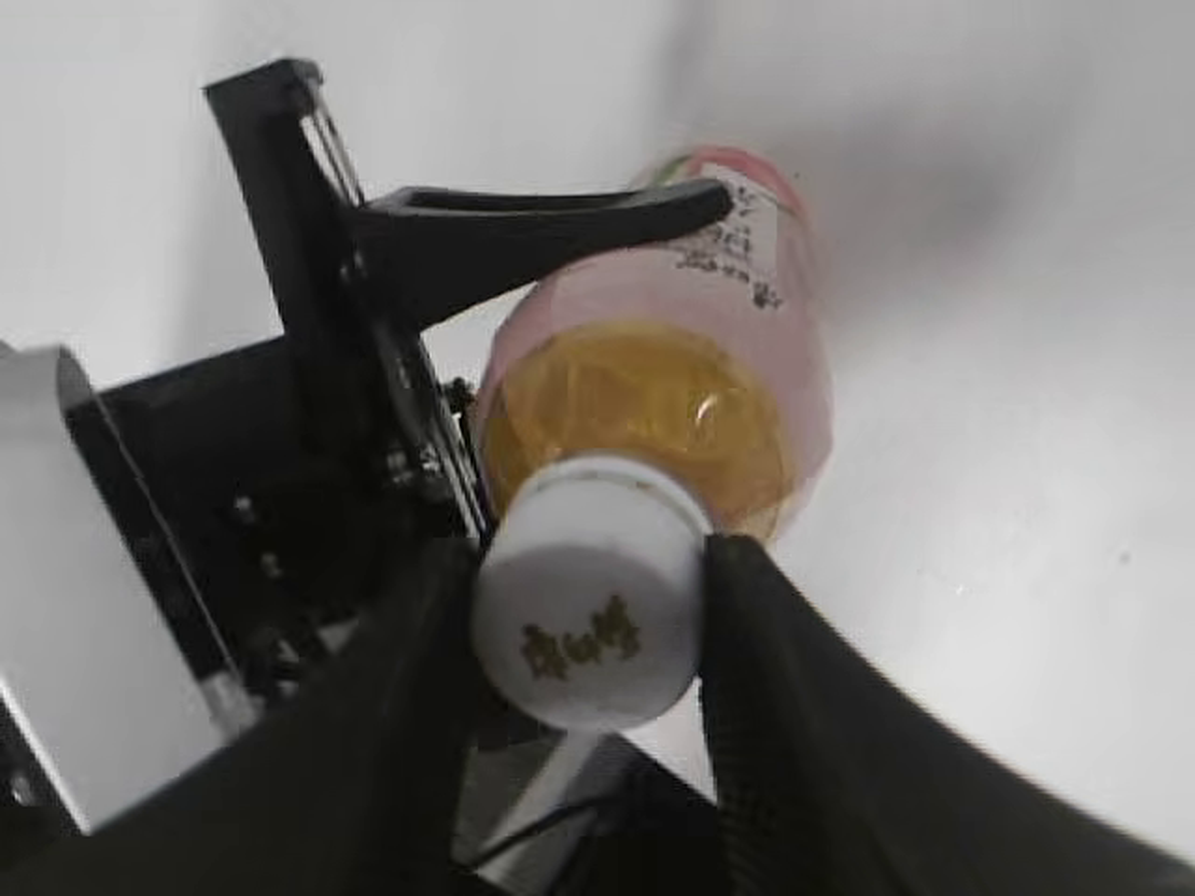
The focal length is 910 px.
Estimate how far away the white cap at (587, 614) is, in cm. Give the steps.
True size ~ 3.6 cm
Endpoints: (576, 728), (604, 455)
Apparent size = sqrt((604 - 576)**2 + (728 - 455)**2) = 274 px
Depth = focal length * true size / apparent size = 910 * 3.6 / 274 = 12.0 cm
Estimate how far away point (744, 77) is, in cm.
31.0
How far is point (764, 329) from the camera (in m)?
0.17
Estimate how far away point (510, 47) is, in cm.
36.1
